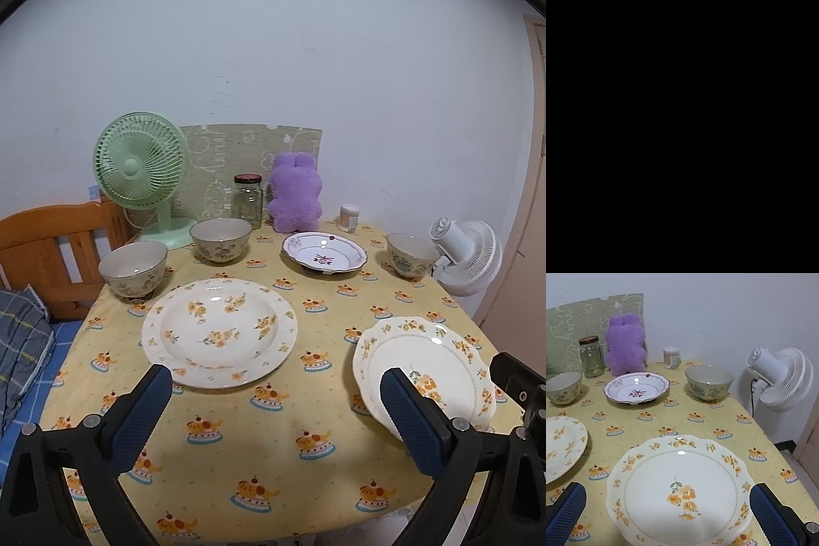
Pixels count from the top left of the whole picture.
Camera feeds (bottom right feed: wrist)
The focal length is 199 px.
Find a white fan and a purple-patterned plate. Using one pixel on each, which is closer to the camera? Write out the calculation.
White fan: at (781, 378), depth: about 66.4 cm
Purple-patterned plate: at (636, 391), depth: about 55.1 cm
Depths: 55.1 < 66.4
Closer to the camera: purple-patterned plate
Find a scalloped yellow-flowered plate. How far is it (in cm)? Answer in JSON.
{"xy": [680, 496], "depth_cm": 28.8}
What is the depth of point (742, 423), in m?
0.436
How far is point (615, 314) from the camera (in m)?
0.618
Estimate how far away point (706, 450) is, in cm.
33.6
